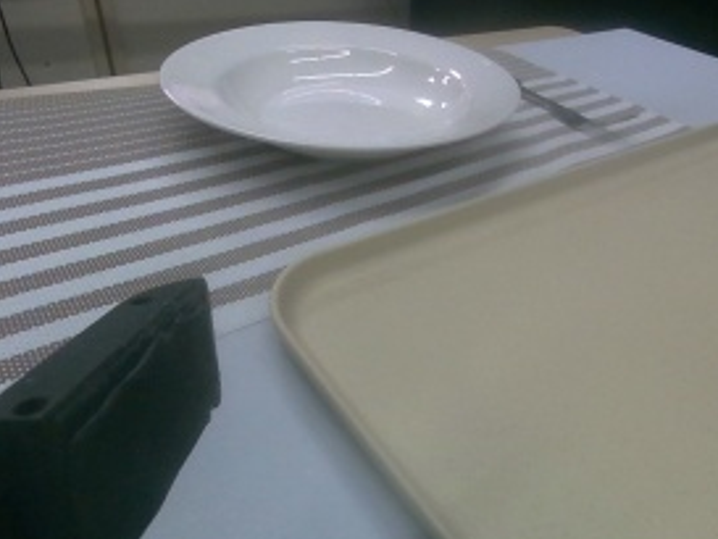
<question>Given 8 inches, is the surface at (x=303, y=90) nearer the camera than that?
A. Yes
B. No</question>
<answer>B</answer>
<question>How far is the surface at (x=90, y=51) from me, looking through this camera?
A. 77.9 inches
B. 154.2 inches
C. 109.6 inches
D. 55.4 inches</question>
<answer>D</answer>
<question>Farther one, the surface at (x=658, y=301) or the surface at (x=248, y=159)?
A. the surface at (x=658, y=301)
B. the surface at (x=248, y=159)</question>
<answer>B</answer>
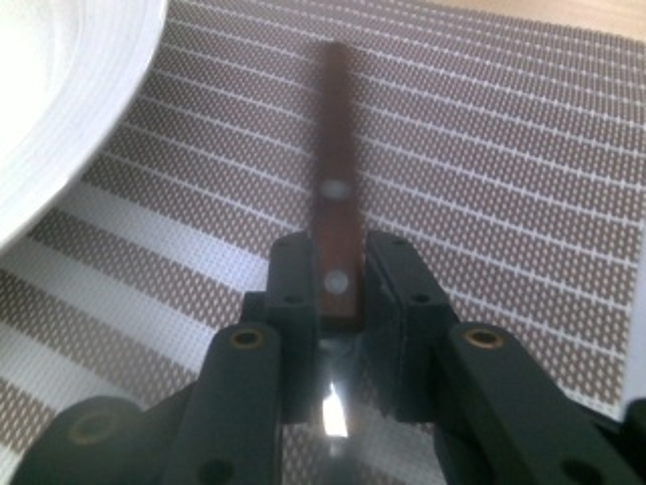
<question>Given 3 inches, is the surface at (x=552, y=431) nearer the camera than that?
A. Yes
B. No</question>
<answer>A</answer>
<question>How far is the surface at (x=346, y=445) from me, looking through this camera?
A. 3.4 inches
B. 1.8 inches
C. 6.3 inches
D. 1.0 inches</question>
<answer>A</answer>
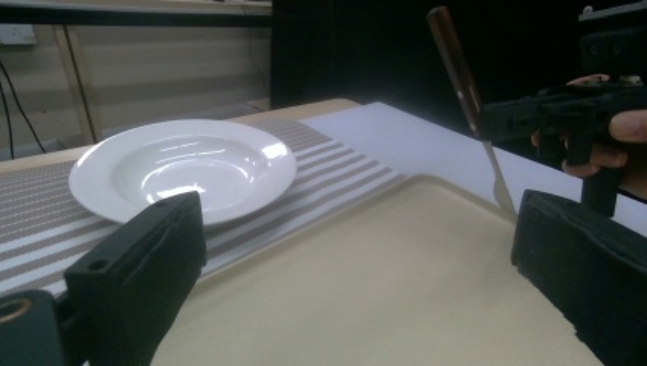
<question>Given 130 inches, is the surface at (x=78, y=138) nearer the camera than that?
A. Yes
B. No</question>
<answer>A</answer>
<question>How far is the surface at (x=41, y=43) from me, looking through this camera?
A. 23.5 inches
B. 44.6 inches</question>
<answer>B</answer>
